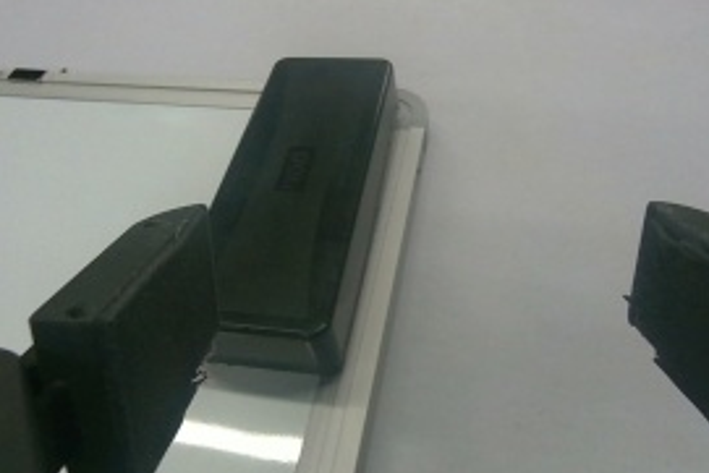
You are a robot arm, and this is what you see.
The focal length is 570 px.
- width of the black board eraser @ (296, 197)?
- About 5.3 cm
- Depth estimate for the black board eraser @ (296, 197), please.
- About 18.6 cm
